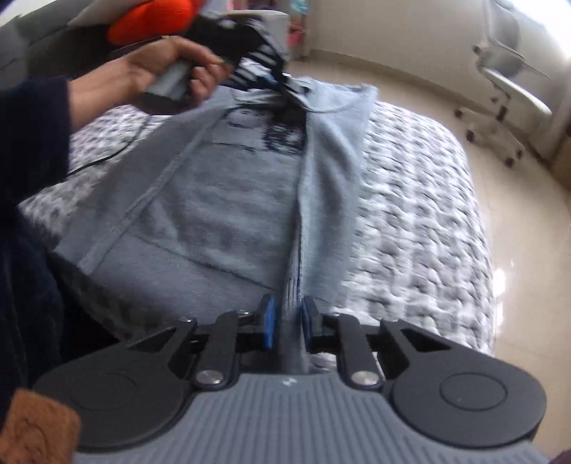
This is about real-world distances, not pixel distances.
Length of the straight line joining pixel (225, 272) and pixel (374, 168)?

Measured in 3D, the distance from pixel (225, 272) to pixel (374, 168) is 0.212 m.

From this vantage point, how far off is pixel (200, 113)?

In this image, the depth of pixel (200, 113) is roughly 0.351 m.

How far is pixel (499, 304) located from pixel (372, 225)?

Going straight from pixel (499, 304) to pixel (372, 225) covers 0.735 m.

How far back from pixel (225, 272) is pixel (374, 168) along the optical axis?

Seen from the camera, pixel (374, 168) lies further off than pixel (225, 272) by about 0.098 m.

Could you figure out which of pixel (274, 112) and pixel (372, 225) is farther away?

Between pixel (372, 225) and pixel (274, 112), the one that lies farther from the camera is pixel (274, 112).

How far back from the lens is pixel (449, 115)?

Looking through the camera, pixel (449, 115) is about 1.449 m away.

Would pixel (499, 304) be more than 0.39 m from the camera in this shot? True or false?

true

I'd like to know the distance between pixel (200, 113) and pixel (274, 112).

distance from pixel (200, 113) to pixel (274, 112) is roughly 0.111 m

